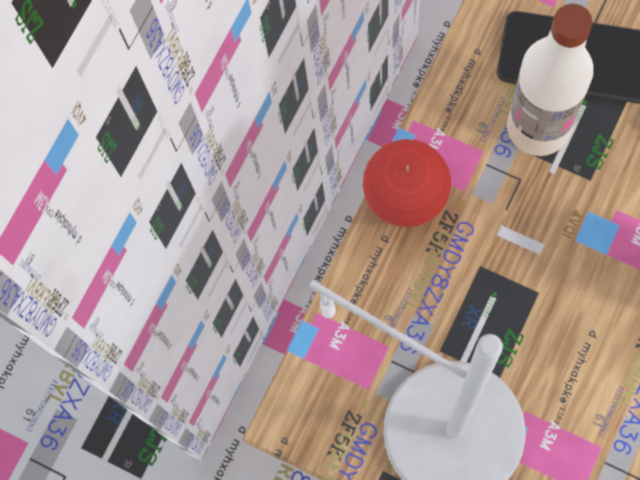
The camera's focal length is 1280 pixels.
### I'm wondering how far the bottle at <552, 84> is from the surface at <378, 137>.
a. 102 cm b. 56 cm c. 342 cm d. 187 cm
a. 102 cm

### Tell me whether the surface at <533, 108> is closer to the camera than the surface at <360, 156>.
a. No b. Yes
b. Yes

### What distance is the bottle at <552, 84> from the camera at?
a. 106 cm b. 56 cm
a. 106 cm

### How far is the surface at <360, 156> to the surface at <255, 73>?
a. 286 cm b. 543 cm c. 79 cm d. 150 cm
c. 79 cm

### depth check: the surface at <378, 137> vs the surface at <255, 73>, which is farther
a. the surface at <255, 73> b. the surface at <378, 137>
b. the surface at <378, 137>

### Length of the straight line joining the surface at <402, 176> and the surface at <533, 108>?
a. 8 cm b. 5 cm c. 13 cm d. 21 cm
c. 13 cm

